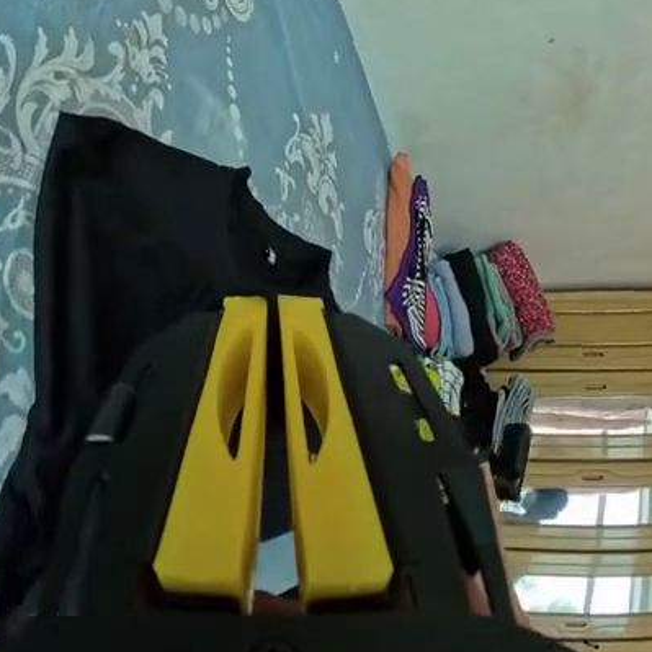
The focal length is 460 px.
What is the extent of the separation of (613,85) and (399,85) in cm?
71.4

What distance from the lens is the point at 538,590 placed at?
2.275 m

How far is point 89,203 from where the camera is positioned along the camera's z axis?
1.120ft

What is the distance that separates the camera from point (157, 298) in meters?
0.436

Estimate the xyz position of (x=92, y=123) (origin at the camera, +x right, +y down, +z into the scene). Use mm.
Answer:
(-197, -175, 336)

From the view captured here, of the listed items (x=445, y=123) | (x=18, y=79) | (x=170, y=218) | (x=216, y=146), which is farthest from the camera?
(x=445, y=123)

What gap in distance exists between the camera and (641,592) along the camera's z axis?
2.061 meters

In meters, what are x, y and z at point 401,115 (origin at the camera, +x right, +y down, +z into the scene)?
(0.274, -0.725, 1.488)

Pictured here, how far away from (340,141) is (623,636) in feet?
9.720

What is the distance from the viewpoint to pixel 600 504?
90.90 inches

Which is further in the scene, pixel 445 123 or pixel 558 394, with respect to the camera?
pixel 558 394

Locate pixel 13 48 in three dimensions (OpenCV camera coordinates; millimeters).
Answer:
(-242, -222, 267)

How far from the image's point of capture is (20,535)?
0.878 ft

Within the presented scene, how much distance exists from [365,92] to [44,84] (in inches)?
44.56

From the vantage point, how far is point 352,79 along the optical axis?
1135mm

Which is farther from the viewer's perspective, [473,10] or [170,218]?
[473,10]

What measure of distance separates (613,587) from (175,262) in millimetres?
2947

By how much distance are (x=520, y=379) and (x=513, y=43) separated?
129.9cm

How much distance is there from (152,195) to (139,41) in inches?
6.96

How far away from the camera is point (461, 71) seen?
1271mm

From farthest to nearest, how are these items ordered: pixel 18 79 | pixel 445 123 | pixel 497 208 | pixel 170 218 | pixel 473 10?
pixel 497 208 → pixel 445 123 → pixel 473 10 → pixel 170 218 → pixel 18 79

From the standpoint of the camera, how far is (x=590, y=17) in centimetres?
99.1
